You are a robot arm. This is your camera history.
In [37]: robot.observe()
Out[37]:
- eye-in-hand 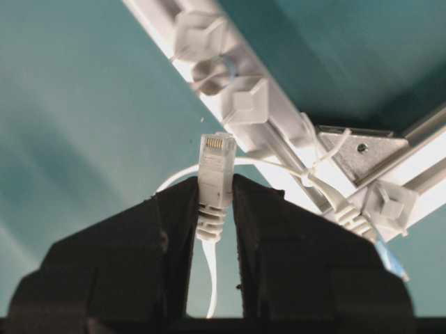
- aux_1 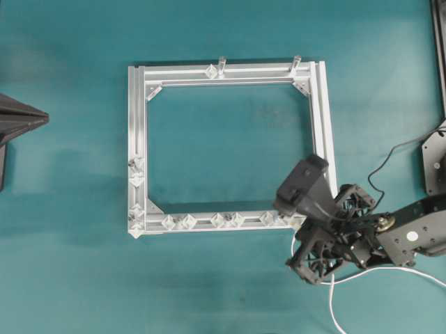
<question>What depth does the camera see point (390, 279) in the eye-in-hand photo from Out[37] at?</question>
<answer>About 7.5 centimeters.</answer>
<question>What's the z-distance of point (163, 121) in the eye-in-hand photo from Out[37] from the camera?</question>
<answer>About 23.4 centimeters.</answer>
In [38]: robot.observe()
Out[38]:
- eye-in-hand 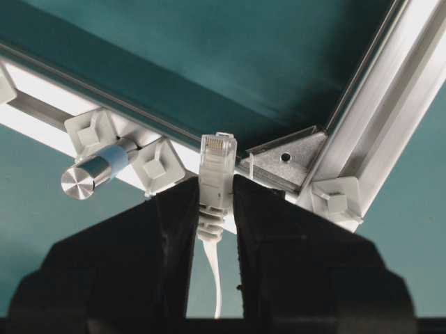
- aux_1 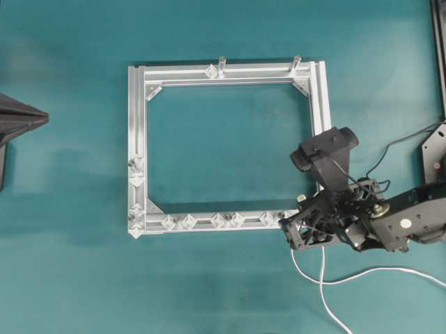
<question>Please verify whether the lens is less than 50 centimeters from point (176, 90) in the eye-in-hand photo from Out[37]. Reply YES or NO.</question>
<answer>YES.</answer>
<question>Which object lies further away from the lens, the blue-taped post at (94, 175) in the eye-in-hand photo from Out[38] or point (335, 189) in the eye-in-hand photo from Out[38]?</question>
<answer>Point (335, 189) in the eye-in-hand photo from Out[38].</answer>
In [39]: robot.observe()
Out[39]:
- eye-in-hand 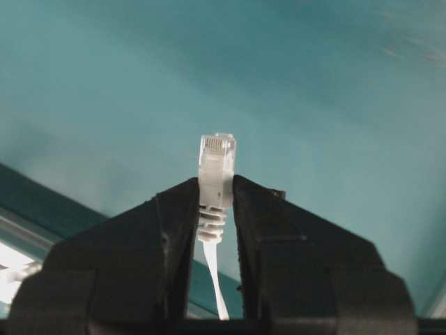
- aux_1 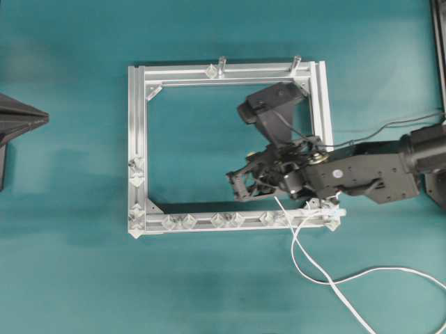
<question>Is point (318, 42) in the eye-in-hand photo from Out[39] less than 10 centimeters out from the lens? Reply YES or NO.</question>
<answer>NO.</answer>
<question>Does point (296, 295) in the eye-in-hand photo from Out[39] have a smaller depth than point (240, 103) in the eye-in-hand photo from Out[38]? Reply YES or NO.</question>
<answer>YES.</answer>
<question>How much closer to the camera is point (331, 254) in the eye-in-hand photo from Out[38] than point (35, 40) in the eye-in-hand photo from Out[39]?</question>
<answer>14.1 centimeters.</answer>
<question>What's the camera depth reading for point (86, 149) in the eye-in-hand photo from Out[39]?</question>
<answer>About 23.1 centimeters.</answer>
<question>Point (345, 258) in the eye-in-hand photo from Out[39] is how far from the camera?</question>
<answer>About 8.2 centimeters.</answer>
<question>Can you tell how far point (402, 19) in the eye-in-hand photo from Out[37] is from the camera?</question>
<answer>About 20.9 centimeters.</answer>
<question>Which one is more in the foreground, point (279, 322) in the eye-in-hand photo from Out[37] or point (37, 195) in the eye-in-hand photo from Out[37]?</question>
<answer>Point (279, 322) in the eye-in-hand photo from Out[37].</answer>
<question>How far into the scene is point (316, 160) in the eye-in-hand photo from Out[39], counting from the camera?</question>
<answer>About 21.4 centimeters.</answer>
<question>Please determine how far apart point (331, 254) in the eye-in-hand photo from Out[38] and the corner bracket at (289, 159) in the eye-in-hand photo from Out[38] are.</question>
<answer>About 11.7 centimeters.</answer>
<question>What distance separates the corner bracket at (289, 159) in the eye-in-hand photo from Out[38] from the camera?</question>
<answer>About 19.8 centimeters.</answer>
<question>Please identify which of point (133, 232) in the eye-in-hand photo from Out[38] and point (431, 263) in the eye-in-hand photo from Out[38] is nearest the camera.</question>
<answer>Point (133, 232) in the eye-in-hand photo from Out[38].</answer>
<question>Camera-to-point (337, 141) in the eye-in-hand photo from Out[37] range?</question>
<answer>About 20.0 centimeters.</answer>
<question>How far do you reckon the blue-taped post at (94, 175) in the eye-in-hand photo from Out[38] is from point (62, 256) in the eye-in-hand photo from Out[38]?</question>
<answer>About 7.4 centimeters.</answer>
